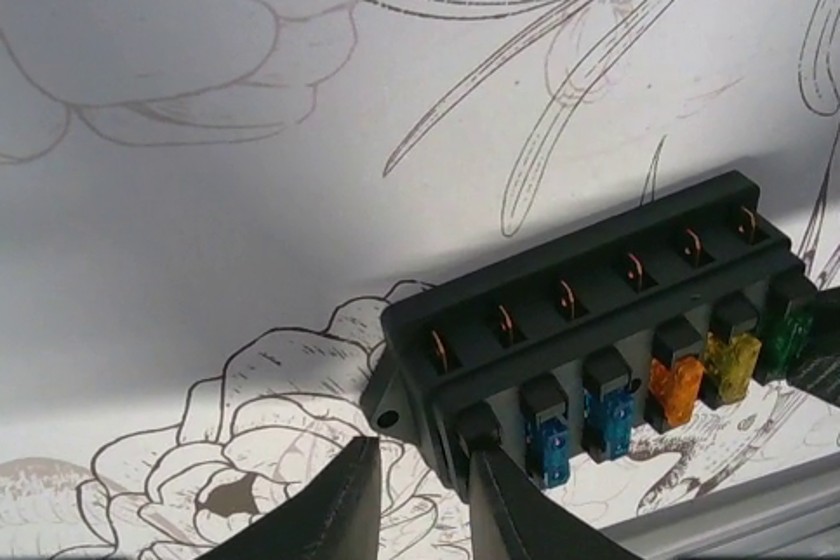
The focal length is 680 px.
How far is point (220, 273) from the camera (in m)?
0.128
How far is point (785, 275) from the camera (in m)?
0.150
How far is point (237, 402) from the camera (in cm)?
15.0
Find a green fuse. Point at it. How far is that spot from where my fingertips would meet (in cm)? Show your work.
Where the fingertips would meet: at (401, 451), depth ≈ 15.0 cm
Green fuse: at (786, 336), depth ≈ 15.4 cm
Forward = object depth − fingertip depth = 15.4 − 15.0 = 0.4 cm
Right of the fingertips ≈ 8.7 cm
Down from the fingertips ≈ -2.5 cm
Distance = √(forward² + right² + down²) = √(0.4² + 8.7² + (-2.5)²) = 9.1 cm
